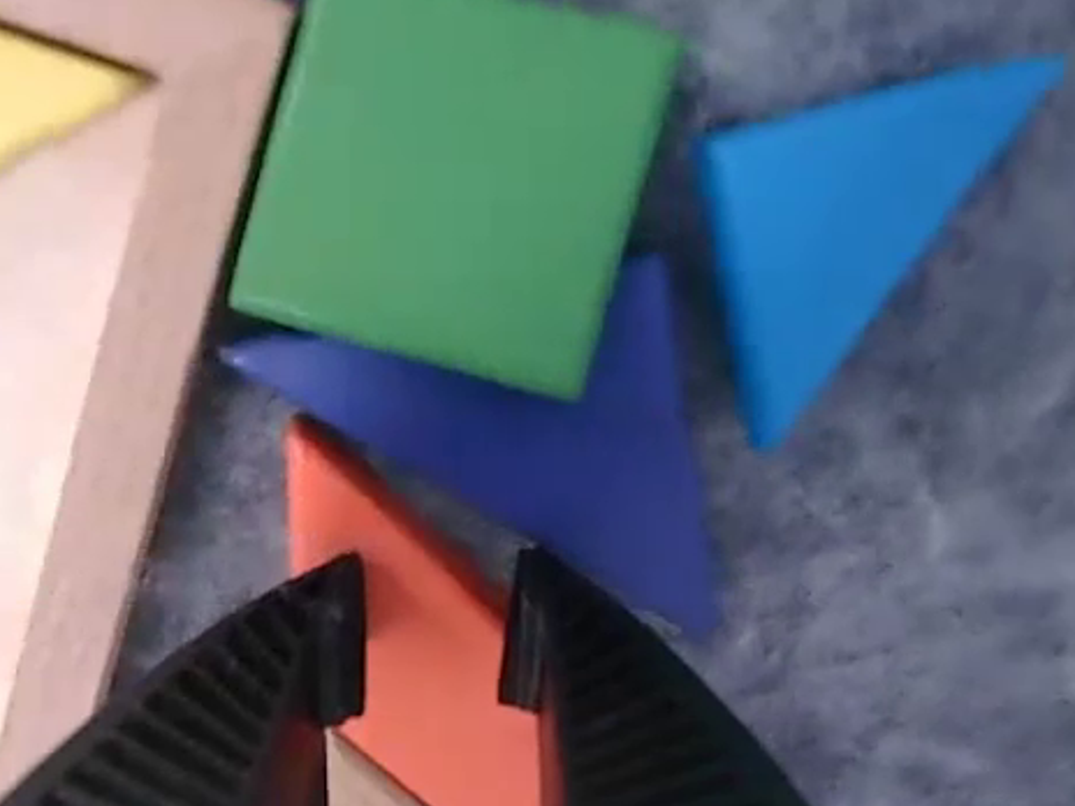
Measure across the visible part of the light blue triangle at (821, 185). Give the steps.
Real size ≈ 2.2 cm
Opposite edges: (744, 126), (917, 259)
Size in the image = sqrt((917 - 744)^2 + (259 - 126)^2) = 218 px
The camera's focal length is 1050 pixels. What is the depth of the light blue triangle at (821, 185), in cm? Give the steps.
Depth = focal length * real size / size in the image = 1050 * 2.2 / 218 = 10.6 cm
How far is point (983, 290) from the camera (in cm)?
11.5
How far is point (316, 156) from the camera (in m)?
0.098
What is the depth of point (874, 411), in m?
0.121
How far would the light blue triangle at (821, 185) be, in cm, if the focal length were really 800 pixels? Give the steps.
Depth = focal length * real size / size in the image = 800 * 2.2 / 218 = 8.1 cm
